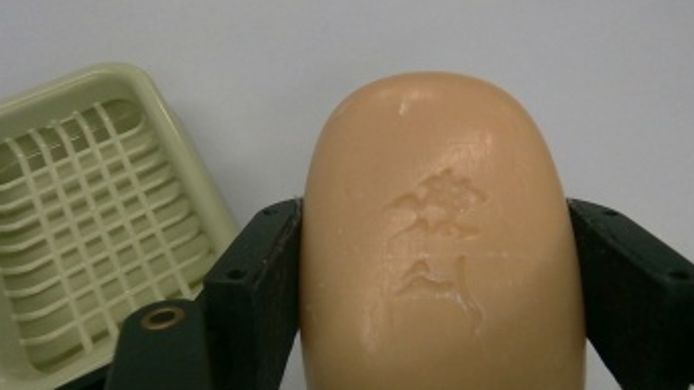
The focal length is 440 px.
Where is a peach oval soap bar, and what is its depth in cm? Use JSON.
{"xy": [443, 326], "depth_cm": 7.2}
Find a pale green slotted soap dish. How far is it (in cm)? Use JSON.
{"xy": [96, 224], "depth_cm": 16.9}
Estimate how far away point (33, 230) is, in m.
0.167
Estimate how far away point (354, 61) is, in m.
0.233
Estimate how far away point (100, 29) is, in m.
0.236
